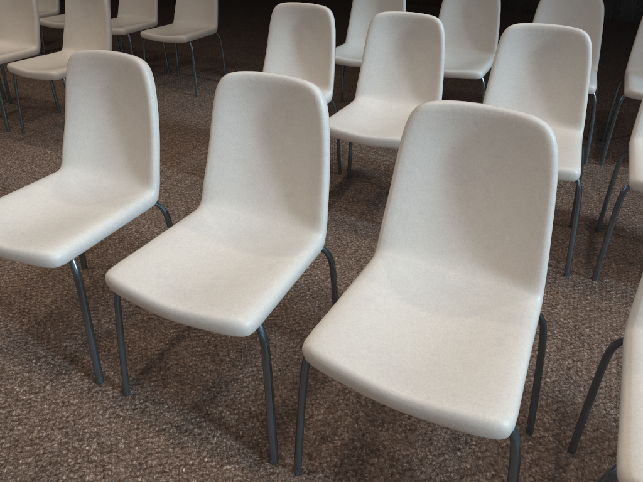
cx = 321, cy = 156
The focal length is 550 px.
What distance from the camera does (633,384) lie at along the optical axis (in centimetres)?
109

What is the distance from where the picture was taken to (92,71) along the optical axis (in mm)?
1868

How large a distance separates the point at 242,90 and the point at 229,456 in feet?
3.30

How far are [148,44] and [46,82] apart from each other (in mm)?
1574

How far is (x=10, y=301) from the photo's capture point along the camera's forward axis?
203cm

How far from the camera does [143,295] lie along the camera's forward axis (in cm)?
134

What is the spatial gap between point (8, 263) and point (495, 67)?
7.30 feet

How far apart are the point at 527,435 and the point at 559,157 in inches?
40.5

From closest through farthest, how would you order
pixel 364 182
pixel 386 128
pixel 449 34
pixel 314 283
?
pixel 314 283 < pixel 386 128 < pixel 364 182 < pixel 449 34

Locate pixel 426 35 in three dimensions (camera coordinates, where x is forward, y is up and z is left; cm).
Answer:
(258, 57, -49)

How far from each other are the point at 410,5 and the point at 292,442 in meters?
8.03

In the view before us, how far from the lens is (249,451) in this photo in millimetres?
1472

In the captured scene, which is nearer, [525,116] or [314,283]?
[525,116]

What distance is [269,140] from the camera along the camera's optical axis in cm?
165

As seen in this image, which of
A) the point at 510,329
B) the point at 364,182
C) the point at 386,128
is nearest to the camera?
the point at 510,329

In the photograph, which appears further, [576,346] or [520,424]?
[576,346]

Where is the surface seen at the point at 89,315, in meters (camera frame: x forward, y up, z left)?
(1.59, -0.46, 0.67)

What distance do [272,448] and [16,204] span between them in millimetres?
1085

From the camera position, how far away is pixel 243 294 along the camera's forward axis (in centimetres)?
133

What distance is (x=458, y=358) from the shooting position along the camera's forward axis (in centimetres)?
116

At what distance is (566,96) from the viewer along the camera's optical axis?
236cm

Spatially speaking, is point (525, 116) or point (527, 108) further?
point (527, 108)

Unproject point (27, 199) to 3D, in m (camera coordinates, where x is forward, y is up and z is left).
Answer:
(1.78, -0.14, 0.95)
